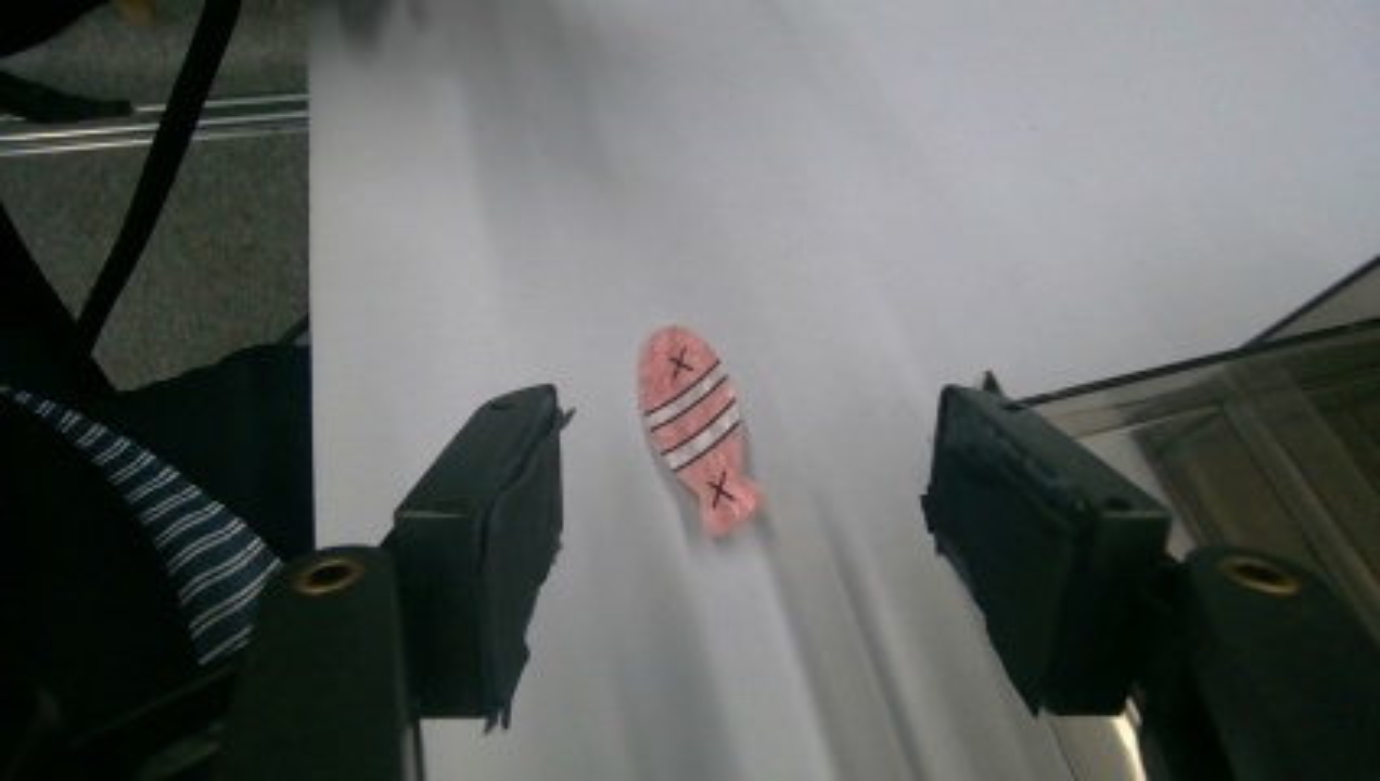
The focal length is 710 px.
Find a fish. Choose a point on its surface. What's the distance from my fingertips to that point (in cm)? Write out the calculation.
Where the fingertips would meet: pixel (744, 431), depth: about 11.2 cm
Fish: pixel (698, 424), depth: about 16.8 cm
Forward = object depth - fingertip depth = 16.8 - 11.2 = 5.6 cm
Right of the fingertips: about -0.7 cm
Down from the fingertips: about 0.2 cm
Distance = sqrt(forward^2 + right^2 + down^2) = sqrt(5.6^2 + (-0.7)^2 + 0.2^2) = 5.6 cm
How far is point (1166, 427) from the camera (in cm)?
17.7
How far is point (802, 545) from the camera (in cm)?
16.4
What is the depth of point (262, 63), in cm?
111.5
